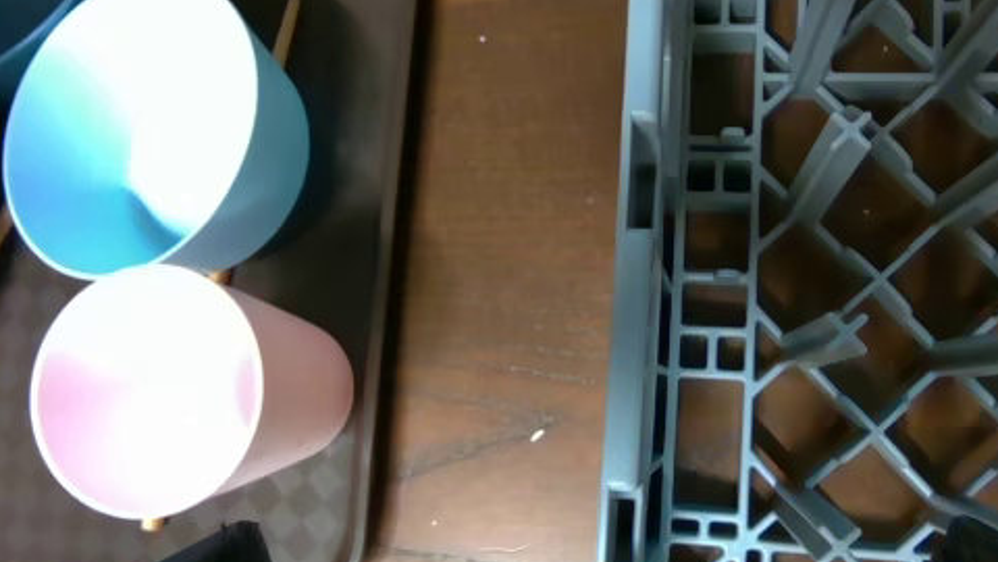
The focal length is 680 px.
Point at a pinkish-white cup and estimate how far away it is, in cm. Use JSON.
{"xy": [192, 394], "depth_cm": 25.3}
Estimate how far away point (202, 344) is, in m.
0.25
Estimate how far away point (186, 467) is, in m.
0.23
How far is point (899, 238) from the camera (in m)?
0.26
